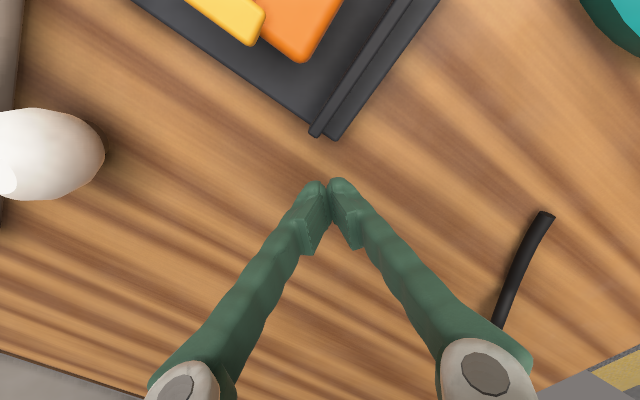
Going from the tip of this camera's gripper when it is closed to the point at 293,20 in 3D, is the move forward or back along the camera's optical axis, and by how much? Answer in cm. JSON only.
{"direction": "back", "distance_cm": 5.1}

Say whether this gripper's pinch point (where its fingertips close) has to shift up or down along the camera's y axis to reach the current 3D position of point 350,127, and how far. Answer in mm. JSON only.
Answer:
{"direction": "up", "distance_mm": 54}

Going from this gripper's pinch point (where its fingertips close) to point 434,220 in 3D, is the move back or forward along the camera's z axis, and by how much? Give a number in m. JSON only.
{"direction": "forward", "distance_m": 0.056}

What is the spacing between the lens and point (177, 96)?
0.19 m

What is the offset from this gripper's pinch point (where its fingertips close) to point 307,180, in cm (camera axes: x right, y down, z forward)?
(-1.7, -1.6, 4.1)

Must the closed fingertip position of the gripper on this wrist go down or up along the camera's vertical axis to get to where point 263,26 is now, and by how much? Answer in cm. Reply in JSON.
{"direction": "up", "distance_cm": 8.4}

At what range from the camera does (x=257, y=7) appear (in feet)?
0.40

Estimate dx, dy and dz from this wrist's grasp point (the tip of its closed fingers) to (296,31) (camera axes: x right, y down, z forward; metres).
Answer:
(-0.018, -0.082, -0.049)

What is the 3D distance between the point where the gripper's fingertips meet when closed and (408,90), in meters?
0.10

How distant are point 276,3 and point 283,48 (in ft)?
0.06

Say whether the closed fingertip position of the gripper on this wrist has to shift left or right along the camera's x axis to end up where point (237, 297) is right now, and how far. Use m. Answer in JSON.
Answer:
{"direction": "left", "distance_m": 0.037}

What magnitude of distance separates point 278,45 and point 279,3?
0.02m

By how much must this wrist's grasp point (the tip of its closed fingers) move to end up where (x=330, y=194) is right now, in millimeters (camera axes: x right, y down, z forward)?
(0, -3, -16)

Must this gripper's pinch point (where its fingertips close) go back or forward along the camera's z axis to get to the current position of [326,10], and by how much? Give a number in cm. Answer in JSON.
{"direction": "back", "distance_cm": 5.2}

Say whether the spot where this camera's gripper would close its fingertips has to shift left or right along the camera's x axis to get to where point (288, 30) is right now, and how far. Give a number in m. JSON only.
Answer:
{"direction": "left", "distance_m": 0.022}

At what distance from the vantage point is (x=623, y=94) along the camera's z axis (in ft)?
0.59

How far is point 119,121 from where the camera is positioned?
0.654 ft

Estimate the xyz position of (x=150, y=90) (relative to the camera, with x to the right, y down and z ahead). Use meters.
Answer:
(-0.122, -0.079, 0.188)

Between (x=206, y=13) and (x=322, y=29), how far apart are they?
55 mm

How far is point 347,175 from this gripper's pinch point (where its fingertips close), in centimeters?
4.6
